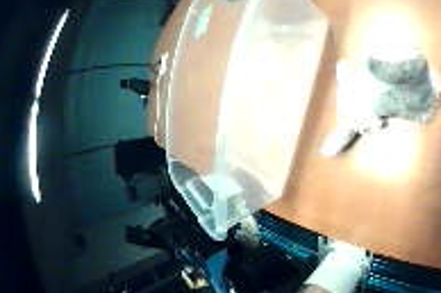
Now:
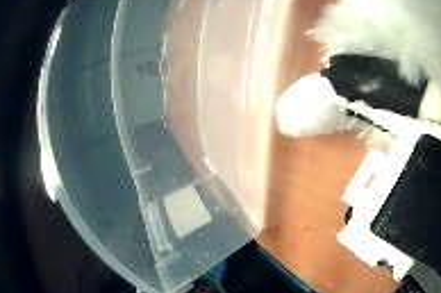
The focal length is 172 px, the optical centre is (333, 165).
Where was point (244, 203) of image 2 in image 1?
[268, 178]
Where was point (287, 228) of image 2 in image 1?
[303, 182]
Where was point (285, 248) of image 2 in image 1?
[298, 203]
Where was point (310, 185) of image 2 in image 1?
[321, 148]
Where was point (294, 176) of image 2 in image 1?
[312, 146]
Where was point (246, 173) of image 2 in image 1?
[276, 154]
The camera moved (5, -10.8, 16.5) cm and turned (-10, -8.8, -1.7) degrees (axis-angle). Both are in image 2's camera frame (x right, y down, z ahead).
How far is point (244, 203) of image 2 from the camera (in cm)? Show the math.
Match in image 1: (268, 178)
Lens distortion: too large to triangulate
Depth ≈ 25.8 cm
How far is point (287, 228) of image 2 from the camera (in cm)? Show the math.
Match in image 1: (303, 182)
Lens distortion: small
With the camera's turn undone = (303, 182) rotated by (10, 8.8, 1.7) degrees = (330, 151)
Disparity in y = 151 − 228 = -77 px
Pixels from centre = 151 − 165 = -14 px
Depth = (focal length × move down − pixels from centre × move ahead) / disparity = (172 × (-10.8) − (-14) × 16.5) / (-77) = (-1857.6 − (-231)) / (-77) = -1626.6 / (-77) = 21.1 cm
